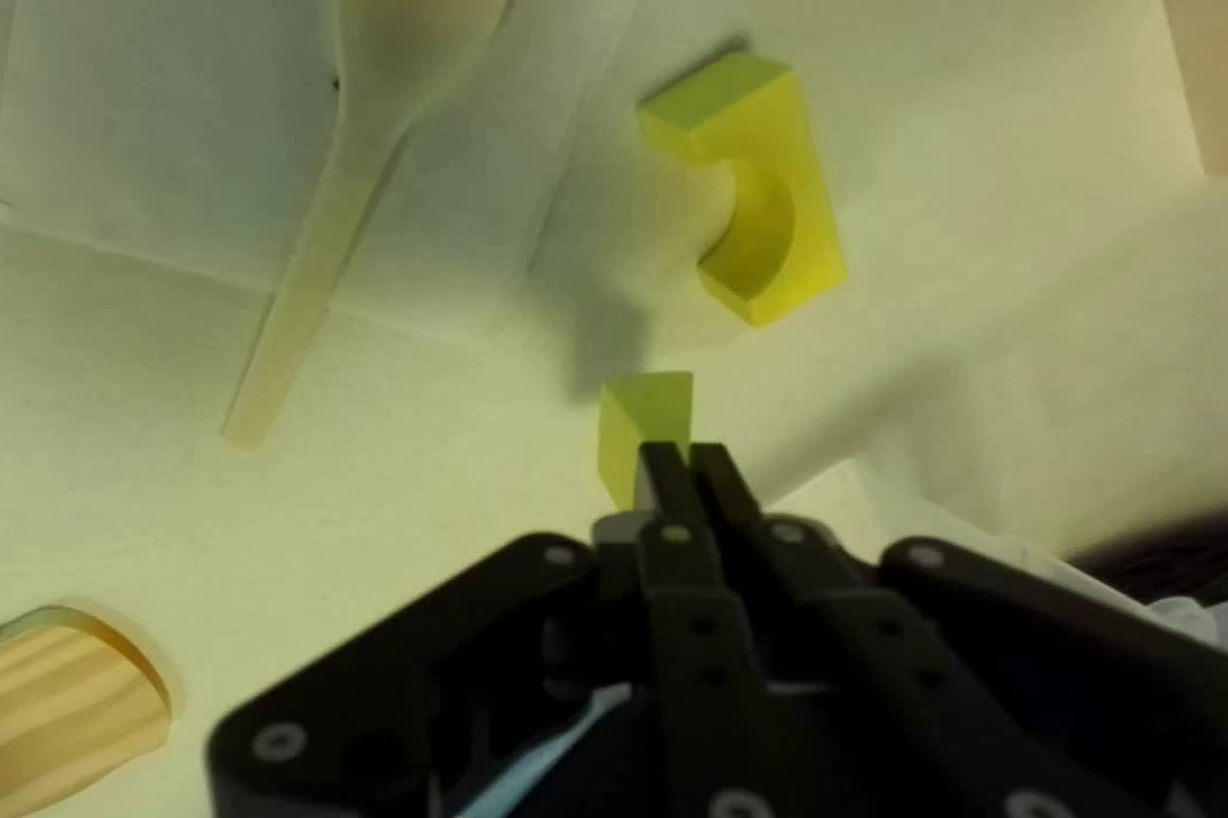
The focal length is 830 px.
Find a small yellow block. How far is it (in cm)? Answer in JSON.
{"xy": [727, 117], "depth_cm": 19.4}
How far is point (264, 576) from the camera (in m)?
0.252
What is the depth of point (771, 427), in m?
0.285
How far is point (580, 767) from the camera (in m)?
0.085
